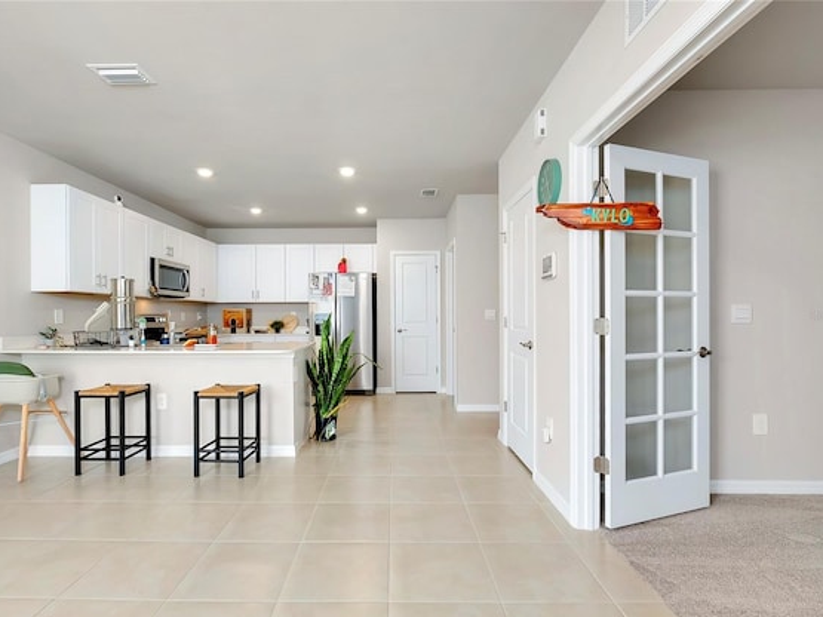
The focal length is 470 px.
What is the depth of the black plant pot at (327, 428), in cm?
420.3
